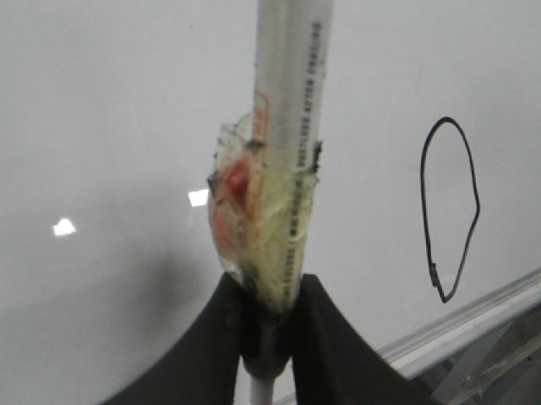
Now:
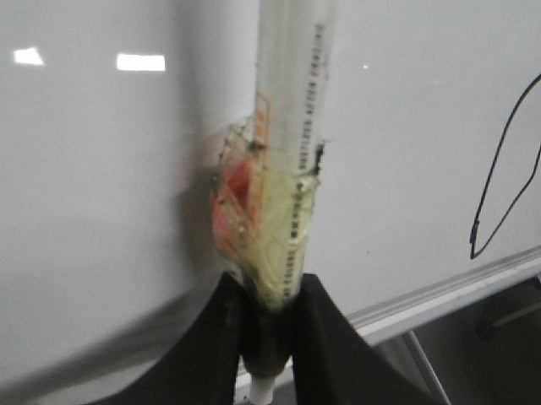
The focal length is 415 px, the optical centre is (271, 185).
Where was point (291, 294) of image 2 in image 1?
moved
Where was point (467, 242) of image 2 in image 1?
[429, 287]
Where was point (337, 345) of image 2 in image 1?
on the gripper
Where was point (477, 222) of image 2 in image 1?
[432, 265]
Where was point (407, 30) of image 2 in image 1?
hidden
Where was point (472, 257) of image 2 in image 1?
[444, 301]
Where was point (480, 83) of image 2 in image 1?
[373, 144]
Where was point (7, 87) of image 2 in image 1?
out of view
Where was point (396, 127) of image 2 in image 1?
hidden
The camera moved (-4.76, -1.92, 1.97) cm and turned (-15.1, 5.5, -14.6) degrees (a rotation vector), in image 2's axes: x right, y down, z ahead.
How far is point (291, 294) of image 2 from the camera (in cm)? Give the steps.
Match in image 1: it moved, so can't triangulate
Estimated depth ≈ 10.5 cm
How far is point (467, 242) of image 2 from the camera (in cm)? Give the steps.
Match in image 1: (429, 287)
Lens distortion: small
Without the rotation = (429, 287) rotated by (15.1, -5.5, 14.6) degrees = (365, 204)
Disparity in x = 365 - 467 = -102 px
Pixels from centre = 365 - 271 = 94 px
Depth = (focal length × move right - pixels from centre × move ahead) / disparity = (415 × (-4.76) - 94 × 1.97) / (-102) = (-1975.4 - 185.18) / (-102) = -2160.58 / (-102) = 21.2 cm
